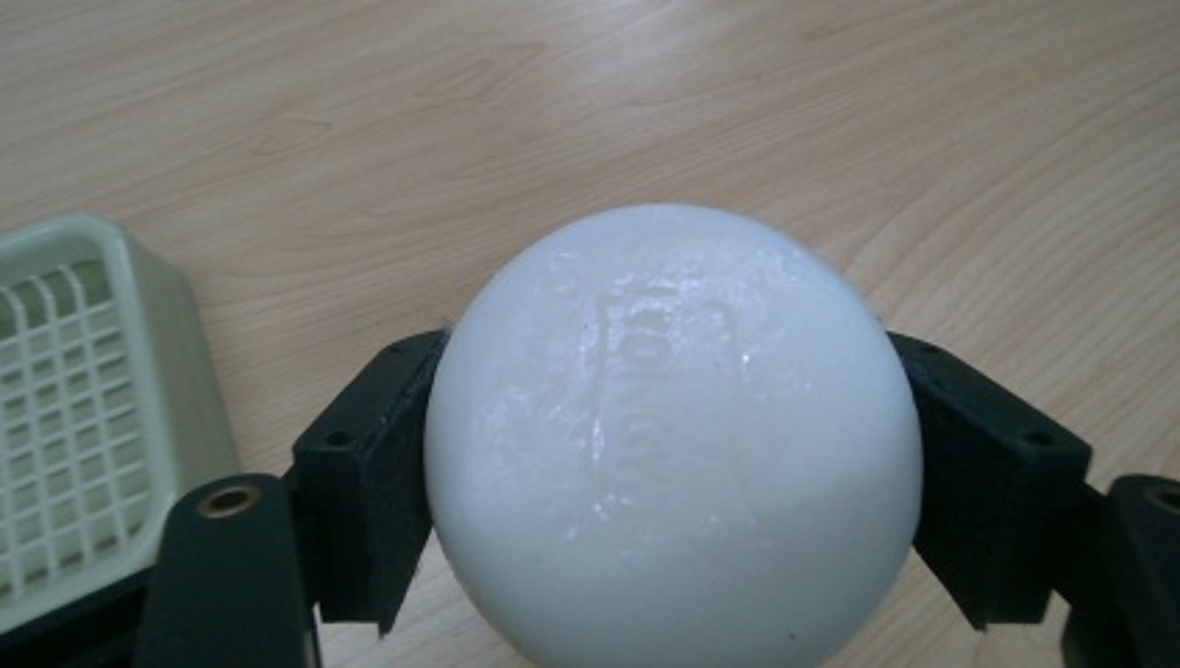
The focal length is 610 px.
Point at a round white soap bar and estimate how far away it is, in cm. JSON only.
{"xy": [674, 449], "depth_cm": 6.7}
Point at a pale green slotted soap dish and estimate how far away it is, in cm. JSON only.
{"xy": [115, 438], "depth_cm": 18.0}
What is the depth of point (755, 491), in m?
0.066
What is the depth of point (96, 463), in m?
0.179
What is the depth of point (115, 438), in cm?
18.0
